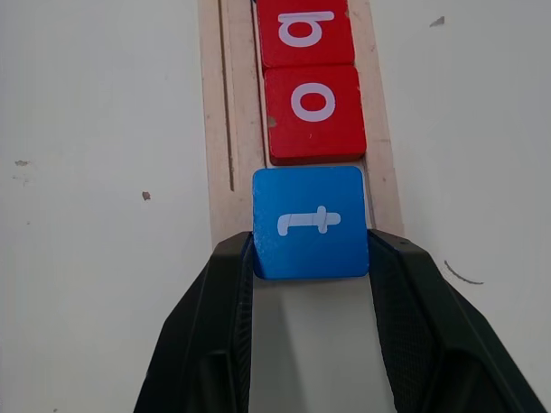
the point at (288, 344) z-depth: 9.9 cm.
camera-to-point at (547, 364) distance: 10.7 cm.
sensor-to-point at (249, 359) distance: 8.2 cm.
the point at (188, 336) depth (from camera): 6.1 cm.
the point at (105, 386) camera depth: 9.8 cm.
the point at (301, 346) observed depth: 9.9 cm.
the point at (482, 284) camera depth: 10.9 cm.
measured distance the point at (482, 284) to the point at (288, 344): 6.3 cm.
